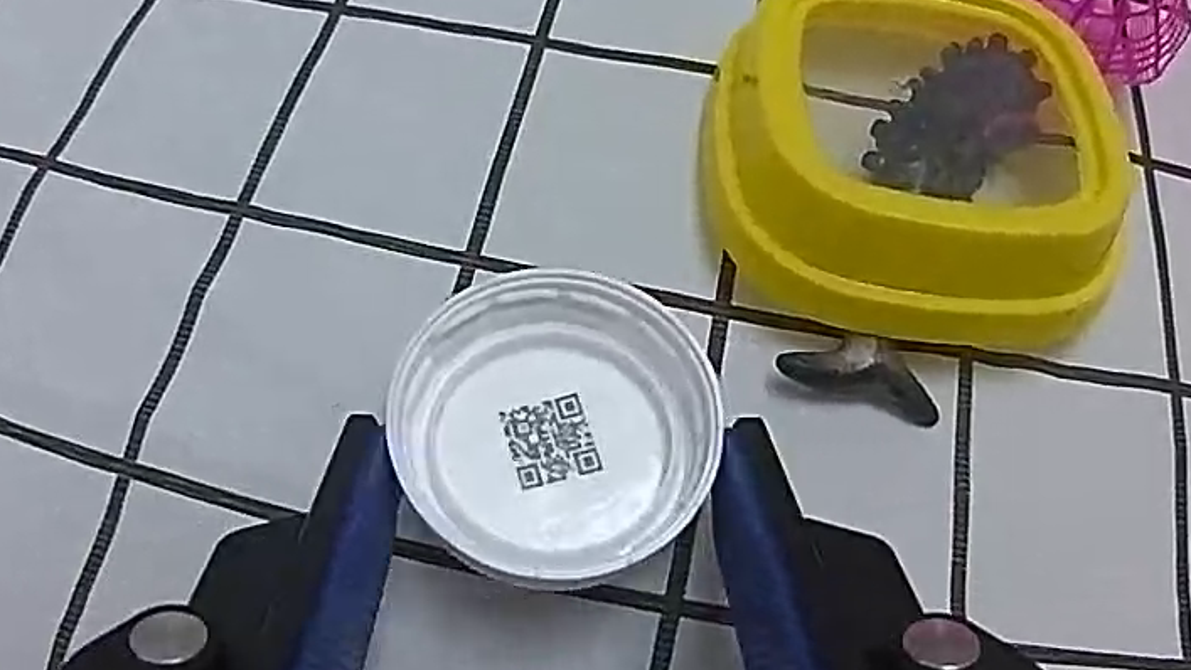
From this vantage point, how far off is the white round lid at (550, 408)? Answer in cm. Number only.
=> 13.0
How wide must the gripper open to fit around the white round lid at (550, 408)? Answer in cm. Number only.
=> 4.2
